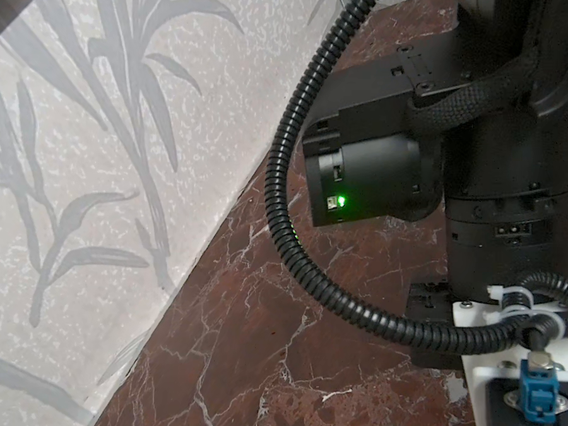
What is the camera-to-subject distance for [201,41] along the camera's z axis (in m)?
0.651

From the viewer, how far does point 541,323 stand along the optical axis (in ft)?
0.633

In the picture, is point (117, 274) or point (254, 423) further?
point (117, 274)

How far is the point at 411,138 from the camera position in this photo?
0.700 feet

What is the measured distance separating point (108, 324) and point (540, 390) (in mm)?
506

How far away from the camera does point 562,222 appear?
0.222m

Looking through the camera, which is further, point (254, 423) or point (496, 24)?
point (254, 423)

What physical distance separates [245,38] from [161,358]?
1.583 ft

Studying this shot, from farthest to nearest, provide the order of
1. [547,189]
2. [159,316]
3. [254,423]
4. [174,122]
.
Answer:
[174,122] > [159,316] > [254,423] > [547,189]

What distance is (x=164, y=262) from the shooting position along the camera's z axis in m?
0.605

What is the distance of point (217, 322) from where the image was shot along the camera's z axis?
49.5 centimetres

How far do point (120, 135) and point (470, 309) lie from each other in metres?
0.470

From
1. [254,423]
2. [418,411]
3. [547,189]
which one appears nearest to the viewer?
[547,189]

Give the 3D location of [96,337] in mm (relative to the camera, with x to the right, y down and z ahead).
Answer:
(-254, 157, 526)

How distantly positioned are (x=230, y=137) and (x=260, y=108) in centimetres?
8.2

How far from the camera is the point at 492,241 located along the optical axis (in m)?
0.227

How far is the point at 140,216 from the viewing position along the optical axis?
57.6 centimetres

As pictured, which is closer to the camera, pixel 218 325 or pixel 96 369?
pixel 218 325

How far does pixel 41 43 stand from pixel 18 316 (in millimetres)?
302

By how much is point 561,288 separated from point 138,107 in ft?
1.674

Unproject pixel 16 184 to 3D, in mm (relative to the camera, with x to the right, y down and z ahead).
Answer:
(-313, -33, 458)

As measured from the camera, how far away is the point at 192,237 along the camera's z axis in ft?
2.098

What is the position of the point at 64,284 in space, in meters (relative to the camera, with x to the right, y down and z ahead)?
(-0.282, 0.084, 0.496)
